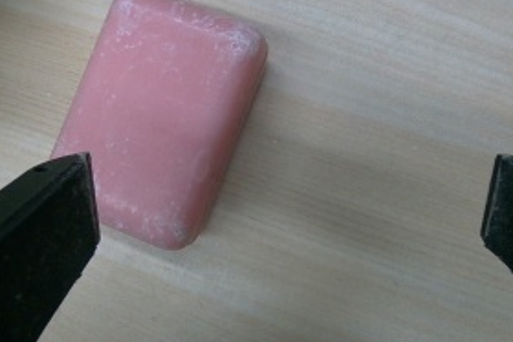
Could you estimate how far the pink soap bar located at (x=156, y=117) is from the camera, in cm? Approximately 12.4 centimeters.
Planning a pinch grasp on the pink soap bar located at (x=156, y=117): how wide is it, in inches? Somewhere near 2.1 inches.
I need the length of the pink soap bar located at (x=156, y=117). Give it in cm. Roughly 7.4 centimeters.
